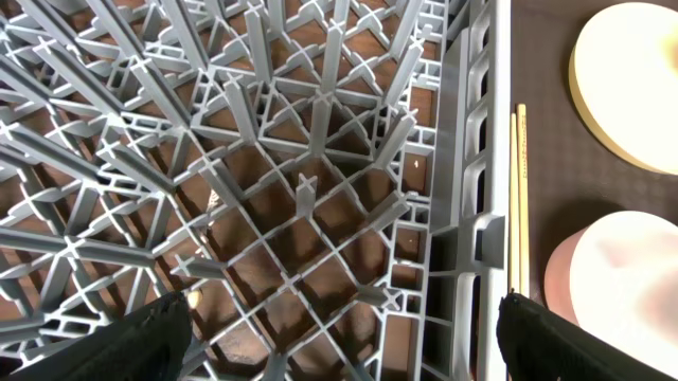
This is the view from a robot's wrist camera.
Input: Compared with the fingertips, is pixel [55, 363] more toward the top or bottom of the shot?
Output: Bottom
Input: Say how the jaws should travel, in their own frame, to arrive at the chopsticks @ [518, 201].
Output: Right: 15.1 cm, down: 6.5 cm and forward: 18.8 cm
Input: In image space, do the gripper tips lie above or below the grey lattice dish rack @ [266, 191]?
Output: Below
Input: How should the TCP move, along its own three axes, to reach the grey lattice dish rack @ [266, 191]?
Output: Left: 6.0 cm, down: 5.0 cm and forward: 17.7 cm
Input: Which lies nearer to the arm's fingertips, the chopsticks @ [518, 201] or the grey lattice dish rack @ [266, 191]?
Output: The grey lattice dish rack
